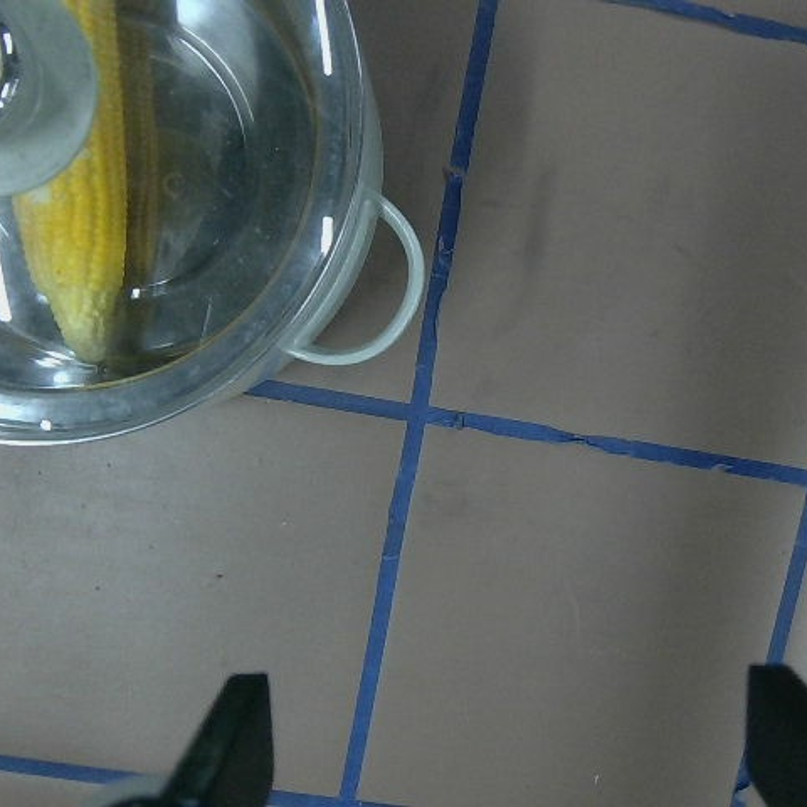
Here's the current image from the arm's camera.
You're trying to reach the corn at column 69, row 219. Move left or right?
Left.
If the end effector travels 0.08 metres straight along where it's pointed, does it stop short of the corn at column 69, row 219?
Yep.
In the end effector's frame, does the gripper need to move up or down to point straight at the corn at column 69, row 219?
Up.
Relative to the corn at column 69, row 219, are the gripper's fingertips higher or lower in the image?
Lower.
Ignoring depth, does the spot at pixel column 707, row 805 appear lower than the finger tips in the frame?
Yep.
